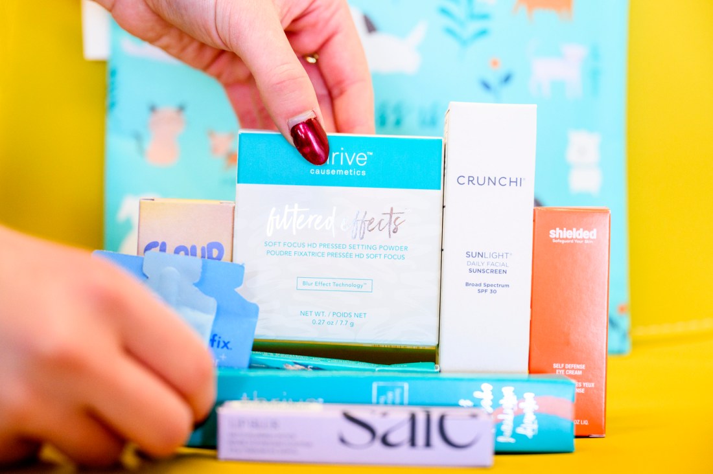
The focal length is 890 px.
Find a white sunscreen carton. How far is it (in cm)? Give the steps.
Pixel: (487, 239)
Edges: (483, 372), (492, 104)
Apparent size = √((492 − 483)² + (372 − 104)²) = 268 px
Actual size ≈ 9.7 cm
Distance = focal length × actual size / apparent size = 890 × 9.7 / 268 = 32.2 cm
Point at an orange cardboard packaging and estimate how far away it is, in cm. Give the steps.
Pixel: (572, 305)
Edges: (566, 207), (581, 434)
Apparent size = √((581 − 566)² + (434 − 207)²) = 227 px
Actual size ≈ 8.5 cm
Distance = focal length × actual size / apparent size = 890 × 8.5 / 227 = 33.3 cm
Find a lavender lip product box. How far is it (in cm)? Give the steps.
Pixel: (354, 435)
Edges: (220, 430), (493, 441)
Apparent size = √((493 − 220)² + (441 − 430)²) = 273 px
Actual size ≈ 8.7 cm
Distance = focal length × actual size / apparent size = 890 × 8.7 / 273 = 28.4 cm
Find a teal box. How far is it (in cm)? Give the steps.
Pixel: (496, 394)
Edges: (220, 386), (573, 411)
Apparent size = √((573 − 220)² + (411 − 386)²) = 354 px
Actual size ≈ 12.2 cm
Distance = focal length × actual size / apparent size = 890 × 12.2 / 354 = 30.7 cm
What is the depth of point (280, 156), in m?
0.33
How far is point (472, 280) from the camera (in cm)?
32.1
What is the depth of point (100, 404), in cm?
24.7
